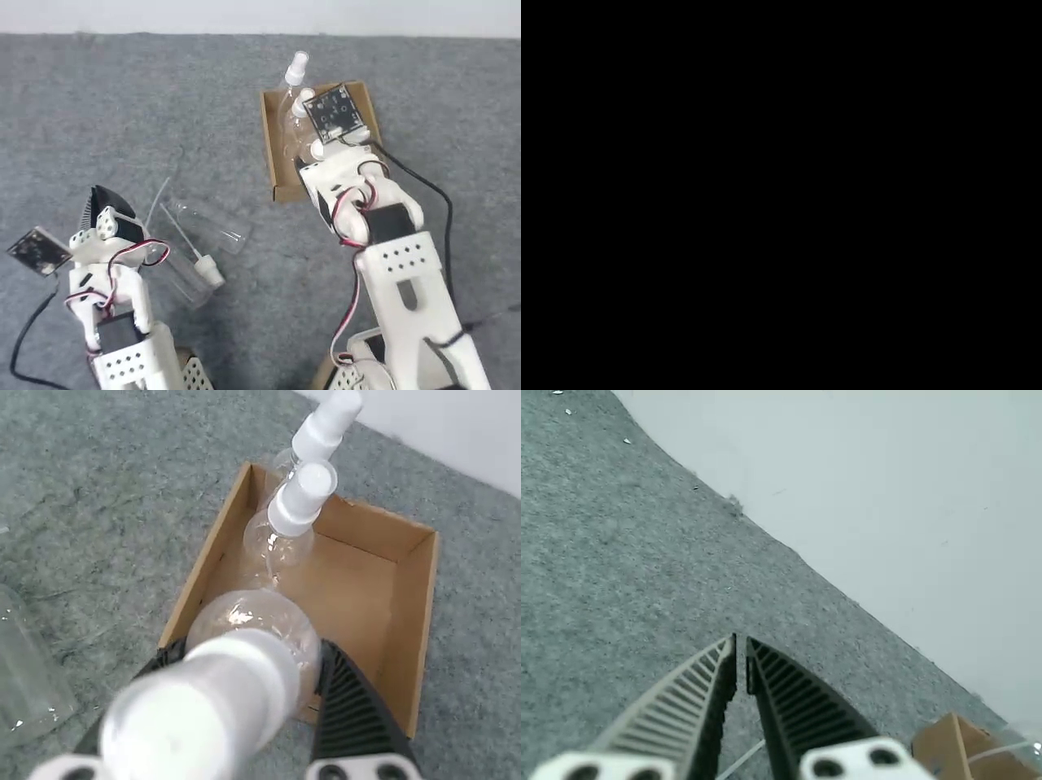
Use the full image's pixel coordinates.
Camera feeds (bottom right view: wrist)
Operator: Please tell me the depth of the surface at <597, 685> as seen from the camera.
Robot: 19.7cm.
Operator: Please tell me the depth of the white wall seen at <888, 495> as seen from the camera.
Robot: 43.1cm.
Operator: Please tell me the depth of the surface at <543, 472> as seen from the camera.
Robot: 29.2cm.
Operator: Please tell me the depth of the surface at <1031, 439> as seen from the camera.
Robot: 35.6cm.
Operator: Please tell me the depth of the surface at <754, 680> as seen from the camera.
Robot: 11.9cm.
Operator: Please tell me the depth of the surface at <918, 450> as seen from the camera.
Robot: 39.9cm.
